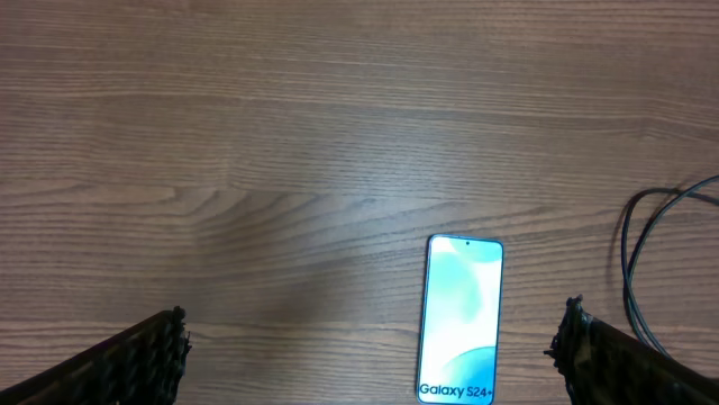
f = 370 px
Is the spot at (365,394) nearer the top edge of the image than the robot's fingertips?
No.
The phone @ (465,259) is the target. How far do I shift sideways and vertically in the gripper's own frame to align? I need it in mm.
To line the gripper up with the phone @ (465,259) in its own frame, it should move 101 mm to the right and 131 mm down.
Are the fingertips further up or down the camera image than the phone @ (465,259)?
In the camera image, the fingertips appear further down.
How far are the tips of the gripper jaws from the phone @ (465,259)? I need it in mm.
Measured from the fingertips, the phone is 277 mm away.
